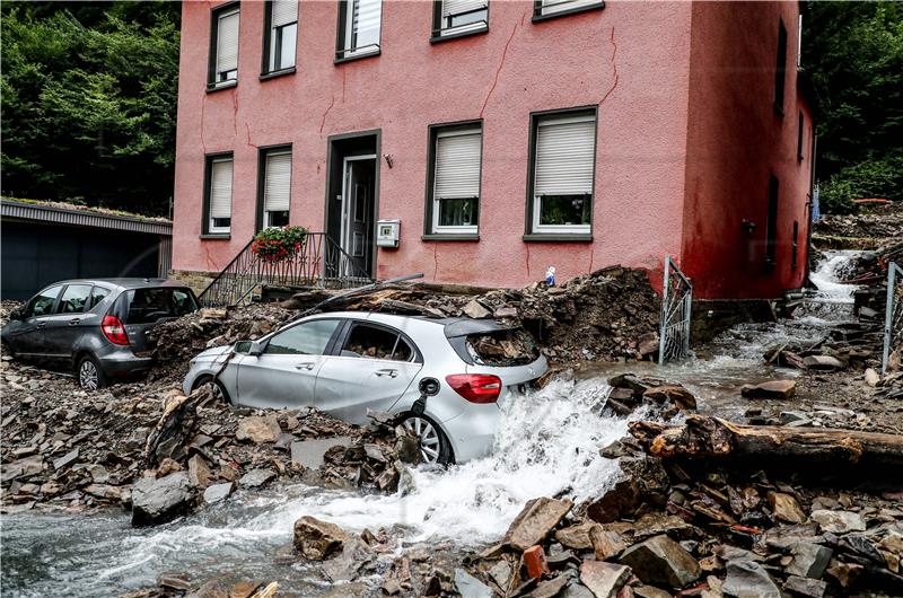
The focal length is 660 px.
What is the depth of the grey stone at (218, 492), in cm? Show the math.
Edges: (202, 495), (234, 489)
Physical size ≈ 28.7 cm
Size in pixels = √((234 - 202)² + (495 - 489)²) = 33 px
Distance from the camera = focal length · physical size / size in pixels = 660 · 28.7 / 33 = 574.0 cm
